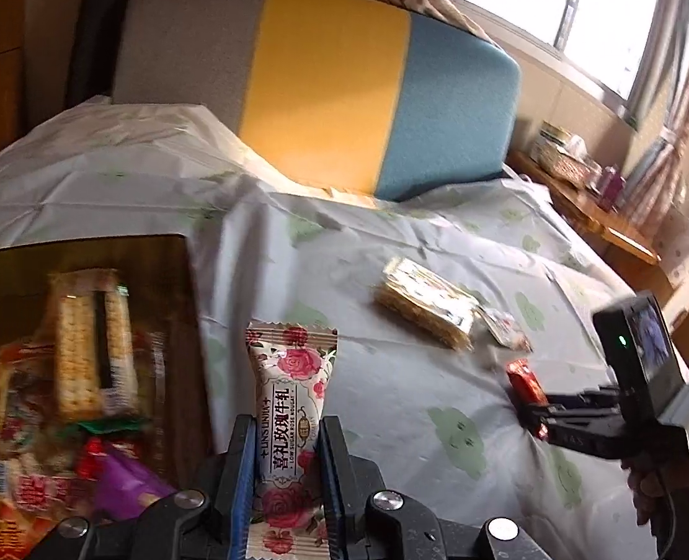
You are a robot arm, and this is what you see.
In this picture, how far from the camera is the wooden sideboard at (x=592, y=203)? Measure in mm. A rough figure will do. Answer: approximately 1137 millimeters
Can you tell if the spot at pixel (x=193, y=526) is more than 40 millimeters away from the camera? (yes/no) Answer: yes
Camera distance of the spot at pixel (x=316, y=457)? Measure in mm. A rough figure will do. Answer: approximately 105 millimeters
